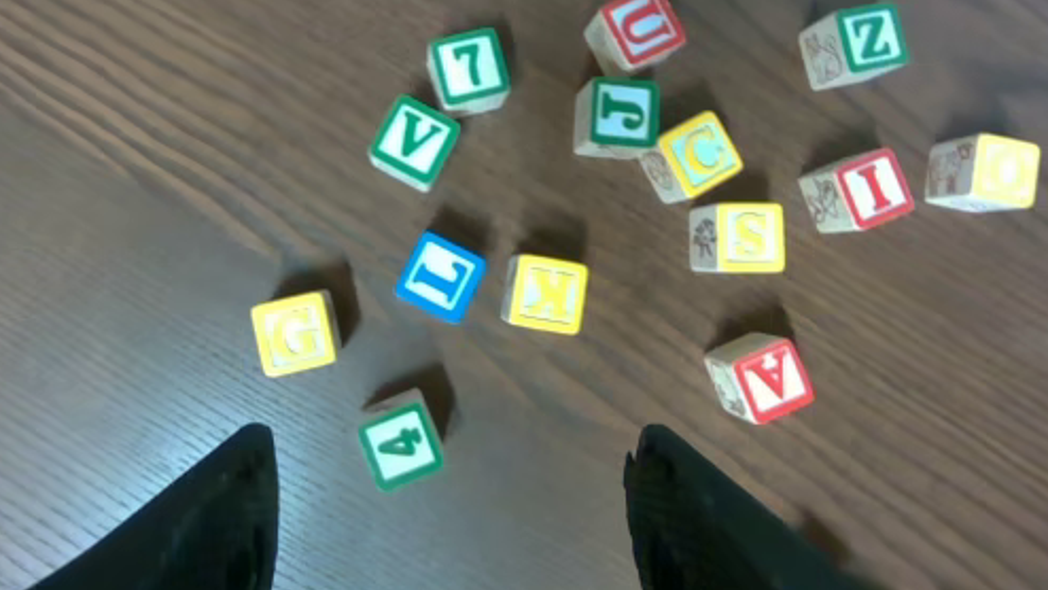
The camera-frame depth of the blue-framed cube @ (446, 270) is 29 centimeters.
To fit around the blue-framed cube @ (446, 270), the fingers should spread 3 centimeters.
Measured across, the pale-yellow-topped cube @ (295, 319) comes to 3 centimeters.
